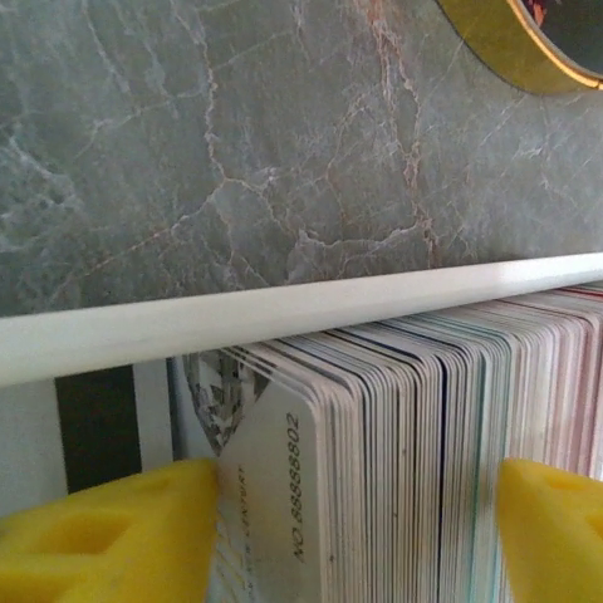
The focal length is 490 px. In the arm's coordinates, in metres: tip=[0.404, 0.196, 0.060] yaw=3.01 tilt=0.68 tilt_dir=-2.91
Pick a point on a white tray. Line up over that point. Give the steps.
White tray: at (264, 314)
Where the gripper would land: (358, 482)
Offset right in the picture ≈ -0.019 m
Offset up in the picture ≈ 0.036 m
Picture right, in the arm's axes = (cos(yaw), sin(yaw)) = (cos(3.01), sin(3.01)) = (-0.991, 0.131)
Picture up, in the arm's axes = (-sin(yaw), cos(yaw)) = (-0.131, -0.991)
Move = offset right × picture right + offset up × picture up = -0.019 × (-0.991, 0.131) + 0.036 × (-0.131, -0.991) = (0.014, -0.038) m
Goal = tip + move = (0.404, 0.196) + (0.014, -0.038) = (0.418, 0.158) m
Length of the move = √(0.014² + (-0.038)²) = 0.040 m
Lined up to begin with (within 0.02 m)? 0.040 ≥ 0.02, so no
